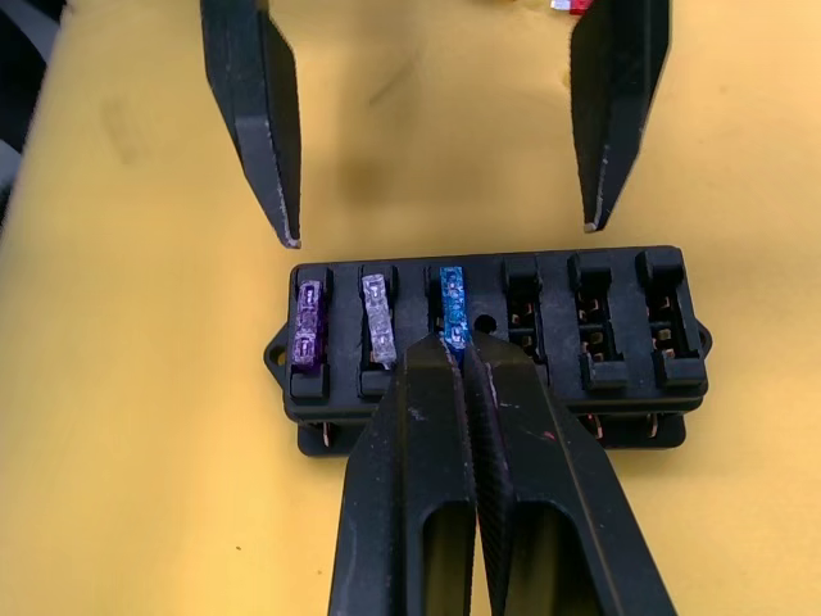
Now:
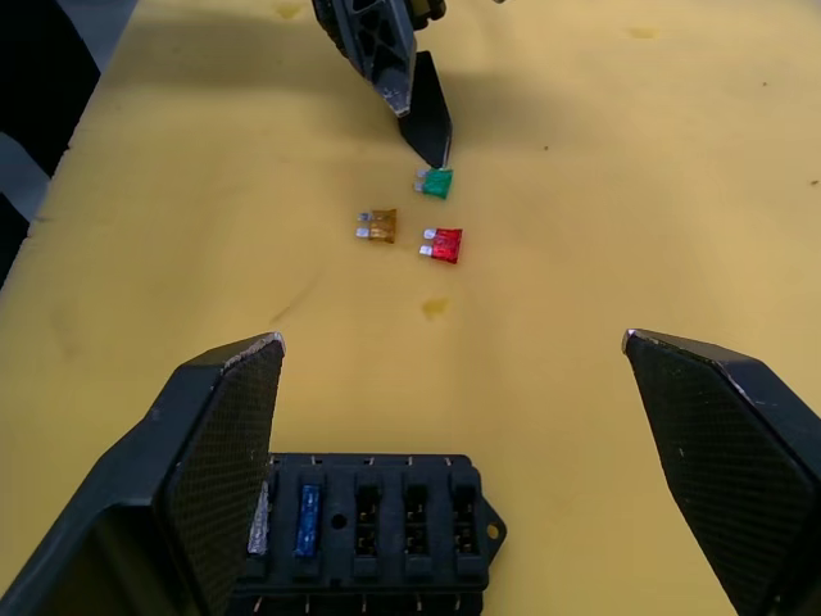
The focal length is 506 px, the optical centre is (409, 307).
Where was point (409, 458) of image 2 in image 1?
[570, 252]
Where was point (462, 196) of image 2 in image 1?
out of view
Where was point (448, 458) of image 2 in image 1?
[623, 251]
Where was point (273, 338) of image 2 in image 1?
on the gripper
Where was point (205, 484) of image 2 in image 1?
on the gripper
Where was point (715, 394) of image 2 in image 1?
on the gripper
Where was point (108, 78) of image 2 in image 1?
out of view
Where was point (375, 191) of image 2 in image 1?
out of view
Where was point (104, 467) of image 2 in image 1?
on the gripper
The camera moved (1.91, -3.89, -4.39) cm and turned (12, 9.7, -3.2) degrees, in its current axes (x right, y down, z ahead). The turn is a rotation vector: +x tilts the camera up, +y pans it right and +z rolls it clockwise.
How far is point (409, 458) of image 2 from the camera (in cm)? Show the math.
In image 1: (570, 252)
Lens distortion: small
Without the rotation = (570, 252) rotated by (-12, -9.7, 3.2) degrees = (479, 365)
Shift in y = 365 - 458 = -93 px
Pixels from centre = 365 - 307 = 58 px
Depth = (focal length * move down - pixels from centre * move ahead) / shift = (506 * (-3.89) - 58 * (-4.39)) / (-93) = (-1968.34 - (-254.62)) / (-93) = -1713.72 / (-93) = 18.4 cm
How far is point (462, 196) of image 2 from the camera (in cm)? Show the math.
In image 1: out of view, so can't triangulate
Estimated depth ≈ 27.4 cm
